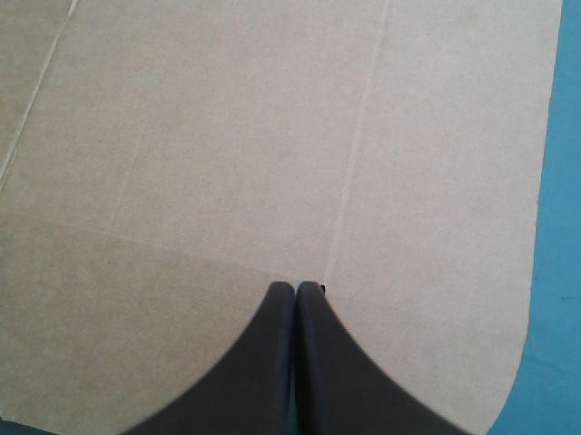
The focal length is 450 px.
Please tell me whether the spot at pixel (274, 367) or the spot at pixel (54, 120) is farther from the camera. Format: JSON

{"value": "spot at pixel (54, 120)"}

I want to know how far the spot at pixel (205, 30) is from the camera. [inches] Format: JSON

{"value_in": 10.5}

distance from camera to the spot at pixel (251, 116) in inches? Format: JSON

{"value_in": 10.0}

distance camera the spot at pixel (172, 149)
[inches] Format: JSON

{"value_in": 9.8}

Let me know how far beyond the spot at pixel (508, 349) the spot at pixel (508, 31) sits along the viewing direction. [inches] Format: JSON

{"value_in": 1.5}

